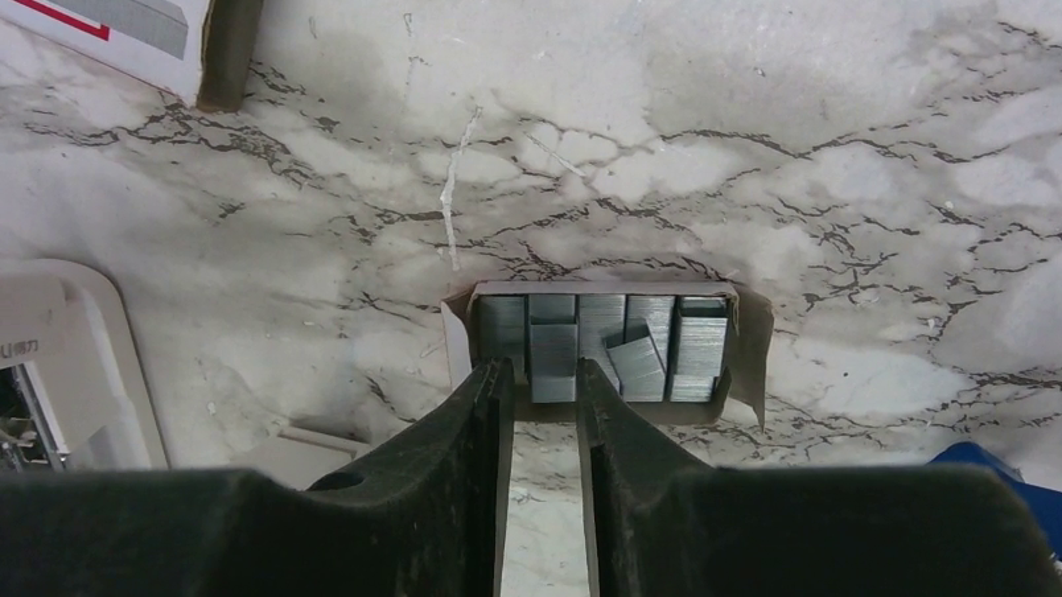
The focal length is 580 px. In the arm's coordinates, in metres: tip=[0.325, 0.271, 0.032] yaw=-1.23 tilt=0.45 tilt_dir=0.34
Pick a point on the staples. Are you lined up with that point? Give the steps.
Staples: at (647, 353)
Going straight down, the gripper lands at: (543, 359)
Gap right in the picture ≈ 0.028 m
Gap up in the picture ≈ 0.001 m
Picture right, in the arm's axes = (cos(yaw), sin(yaw)) = (cos(-1.23), sin(-1.23)) = (0.334, -0.942)
Picture up, in the arm's axes = (-sin(yaw), cos(yaw)) = (0.942, 0.334)
Move = gap right × picture right + gap up × picture up = 0.028 × (0.334, -0.942) + 0.001 × (0.942, 0.334) = (0.010, -0.026) m
Target = tip + move = (0.325, 0.271) + (0.010, -0.026) = (0.335, 0.245) m
Length of the move = √(0.010² + (-0.026)²) = 0.028 m
Lined up (within 0.02 m)? 0.028 ≥ 0.02, so no
